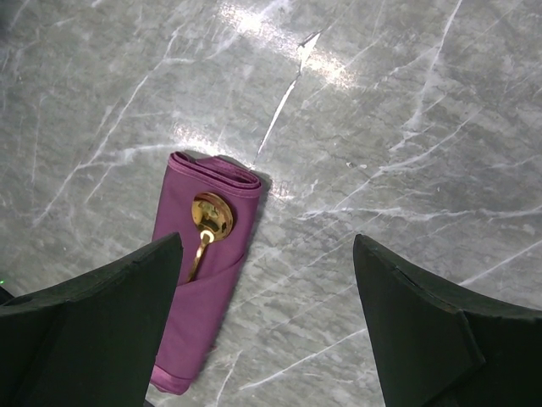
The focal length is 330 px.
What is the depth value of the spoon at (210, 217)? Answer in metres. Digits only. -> 0.275
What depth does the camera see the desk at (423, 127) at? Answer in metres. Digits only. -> 0.235
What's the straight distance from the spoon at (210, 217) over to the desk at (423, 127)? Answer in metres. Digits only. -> 0.177
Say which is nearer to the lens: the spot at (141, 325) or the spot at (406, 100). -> spot at (141, 325)
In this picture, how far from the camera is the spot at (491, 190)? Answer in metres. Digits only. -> 0.232
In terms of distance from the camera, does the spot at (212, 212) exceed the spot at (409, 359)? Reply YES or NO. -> YES.
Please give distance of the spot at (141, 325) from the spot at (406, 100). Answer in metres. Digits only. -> 0.216
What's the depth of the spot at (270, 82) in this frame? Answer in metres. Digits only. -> 0.259
